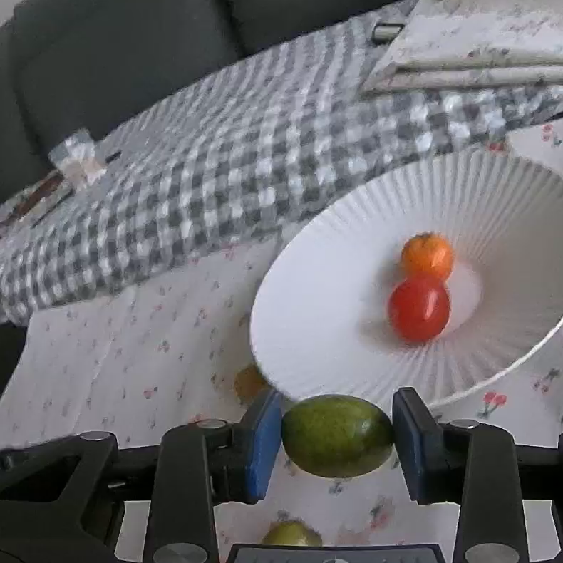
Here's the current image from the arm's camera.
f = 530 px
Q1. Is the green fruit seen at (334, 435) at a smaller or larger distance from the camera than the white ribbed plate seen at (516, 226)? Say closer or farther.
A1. closer

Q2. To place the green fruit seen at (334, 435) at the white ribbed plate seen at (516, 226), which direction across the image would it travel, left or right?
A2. right

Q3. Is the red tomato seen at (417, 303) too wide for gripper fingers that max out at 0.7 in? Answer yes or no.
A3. Yes.

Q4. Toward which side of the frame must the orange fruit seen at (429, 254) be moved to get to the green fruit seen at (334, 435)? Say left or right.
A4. left

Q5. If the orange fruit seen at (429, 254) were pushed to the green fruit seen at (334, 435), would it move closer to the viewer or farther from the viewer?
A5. closer

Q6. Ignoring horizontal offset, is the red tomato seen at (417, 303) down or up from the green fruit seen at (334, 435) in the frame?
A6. up

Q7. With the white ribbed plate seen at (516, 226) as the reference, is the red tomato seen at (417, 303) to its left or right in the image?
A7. left

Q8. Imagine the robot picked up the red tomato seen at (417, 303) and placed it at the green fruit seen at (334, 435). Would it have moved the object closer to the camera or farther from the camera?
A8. closer

